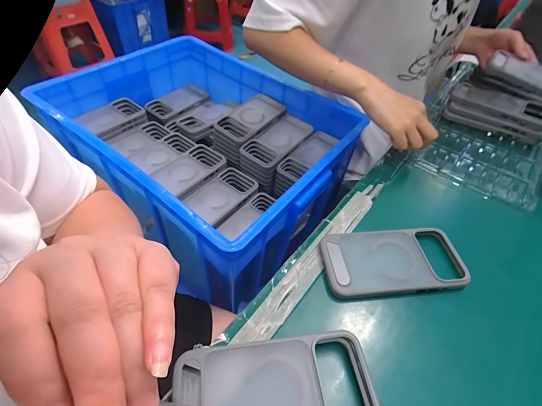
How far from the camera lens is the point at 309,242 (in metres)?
0.385

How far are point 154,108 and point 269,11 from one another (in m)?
0.432

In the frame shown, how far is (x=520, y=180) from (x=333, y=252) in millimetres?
362

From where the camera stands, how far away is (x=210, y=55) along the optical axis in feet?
2.514

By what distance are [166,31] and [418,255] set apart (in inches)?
95.62

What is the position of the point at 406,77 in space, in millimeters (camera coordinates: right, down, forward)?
(271, -250, 600)

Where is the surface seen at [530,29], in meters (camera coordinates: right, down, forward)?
(0.509, -0.341, 0.589)

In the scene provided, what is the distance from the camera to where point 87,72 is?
2.063 feet

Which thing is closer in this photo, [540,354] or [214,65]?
[540,354]

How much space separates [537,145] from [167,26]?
2.319m

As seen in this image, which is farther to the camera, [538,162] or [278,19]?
[538,162]

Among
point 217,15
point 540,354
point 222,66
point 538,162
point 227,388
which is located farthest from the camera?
point 217,15

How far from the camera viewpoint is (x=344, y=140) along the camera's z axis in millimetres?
547

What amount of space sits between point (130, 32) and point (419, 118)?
2117 millimetres

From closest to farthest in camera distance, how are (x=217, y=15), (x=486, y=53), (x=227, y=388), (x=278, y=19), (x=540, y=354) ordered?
(x=227, y=388), (x=540, y=354), (x=278, y=19), (x=486, y=53), (x=217, y=15)

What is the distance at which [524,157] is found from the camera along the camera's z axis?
0.521 meters

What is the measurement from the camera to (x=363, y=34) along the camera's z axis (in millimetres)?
524

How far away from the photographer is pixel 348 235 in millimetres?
379

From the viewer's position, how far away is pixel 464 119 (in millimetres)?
577

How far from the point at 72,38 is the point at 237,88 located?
159.8 centimetres

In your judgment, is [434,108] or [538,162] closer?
[538,162]

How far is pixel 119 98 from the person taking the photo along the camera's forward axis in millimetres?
703

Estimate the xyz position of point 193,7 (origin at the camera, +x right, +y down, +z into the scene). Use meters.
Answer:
(-0.521, -1.317, 2.016)
